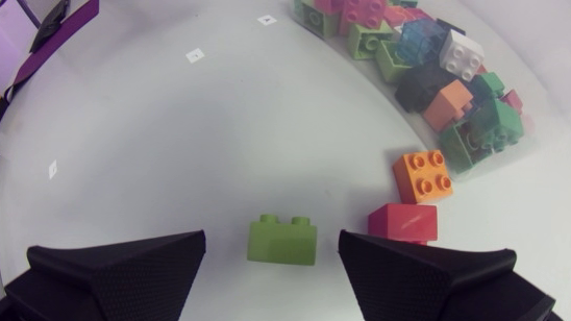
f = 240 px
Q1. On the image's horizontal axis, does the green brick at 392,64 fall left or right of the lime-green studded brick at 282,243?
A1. right

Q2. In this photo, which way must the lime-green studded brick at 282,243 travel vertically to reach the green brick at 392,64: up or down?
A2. up

